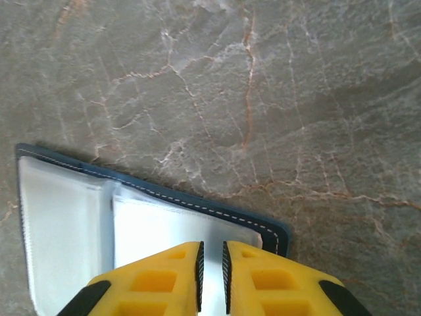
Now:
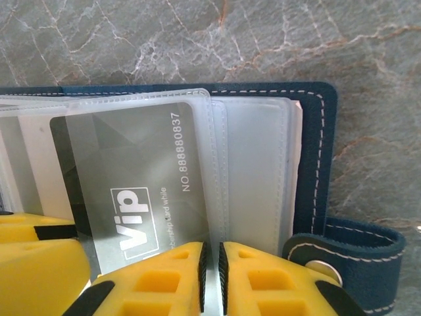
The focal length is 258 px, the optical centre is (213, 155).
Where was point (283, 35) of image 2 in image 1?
[295, 173]
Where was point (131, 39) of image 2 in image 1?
[165, 135]
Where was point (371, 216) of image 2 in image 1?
out of view
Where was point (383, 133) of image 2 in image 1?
[372, 283]
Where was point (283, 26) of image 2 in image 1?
[296, 166]
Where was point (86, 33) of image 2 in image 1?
[128, 117]
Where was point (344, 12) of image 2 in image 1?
[352, 172]
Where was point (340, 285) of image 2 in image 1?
on the gripper
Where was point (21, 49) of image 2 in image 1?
[73, 113]
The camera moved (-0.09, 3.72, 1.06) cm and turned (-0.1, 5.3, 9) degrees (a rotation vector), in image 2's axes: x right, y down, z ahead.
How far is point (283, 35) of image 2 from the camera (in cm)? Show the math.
Same point in image 1: (295, 173)
Lens distortion: small
Without the rotation = (295, 173) rotated by (0.1, -5.3, -9) degrees = (271, 161)
Shift in y = 161 - 35 = 126 px
Pixels from centre = 161 - 155 = 6 px
Depth = (focal length * move down - pixels from centre * move ahead) / shift = (258 * 3.72 - 6 * 1.06) / 126 = (959.76 - 6.36) / 126 = 953.4 / 126 = 7.6 cm
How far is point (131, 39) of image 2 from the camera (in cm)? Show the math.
Same point in image 1: (165, 135)
Lens distortion: small
Without the rotation = (165, 135) rotated by (0.1, -5.3, -9) degrees = (137, 144)
Shift in y = 144 - 39 = 105 px
Pixels from centre = 144 - 155 = -11 px
Depth = (focal length * move down - pixels from centre * move ahead) / shift = (258 * 3.72 - (-11) * 1.06) / 105 = (959.76 - (-11.66)) / 105 = 971.42 / 105 = 9.3 cm
